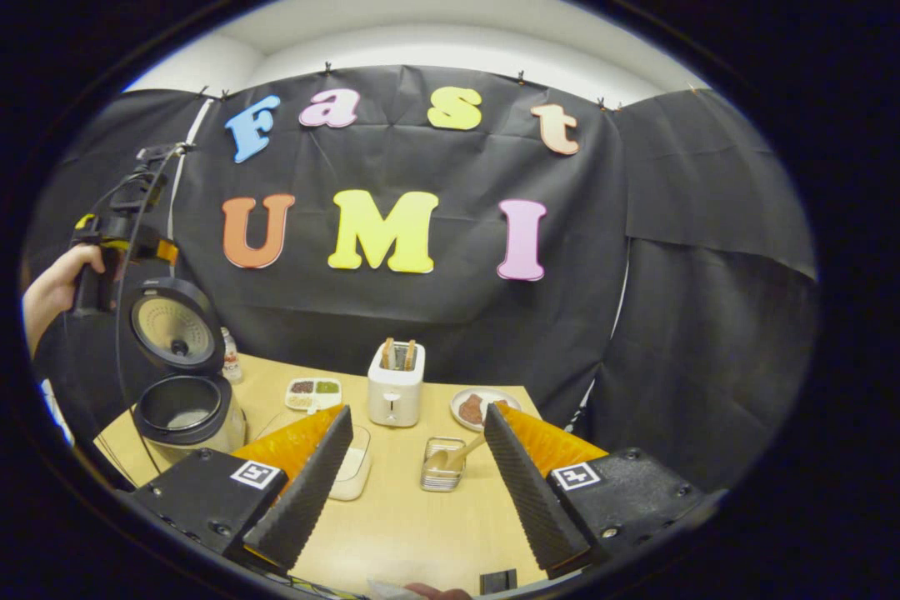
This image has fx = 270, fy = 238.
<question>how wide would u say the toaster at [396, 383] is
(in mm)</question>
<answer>The estimated width of the toaster at [396, 383] is 117 mm.</answer>
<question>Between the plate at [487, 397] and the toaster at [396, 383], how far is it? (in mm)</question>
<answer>The real-world distance between the toaster at [396, 383] and the plate at [487, 397] is approximately 324 mm.</answer>
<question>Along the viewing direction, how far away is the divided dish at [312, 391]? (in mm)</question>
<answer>The z-distance from the camera to the divided dish at [312, 391] is 708 mm.</answer>
